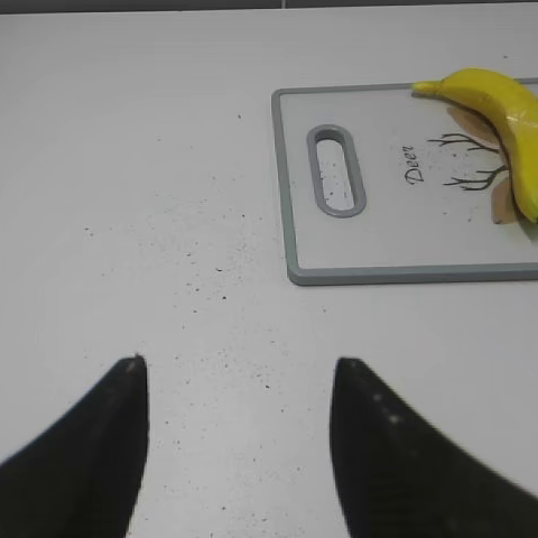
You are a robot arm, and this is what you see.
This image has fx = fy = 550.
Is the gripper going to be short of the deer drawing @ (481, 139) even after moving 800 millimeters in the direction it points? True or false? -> false
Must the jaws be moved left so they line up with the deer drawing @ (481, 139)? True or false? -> false
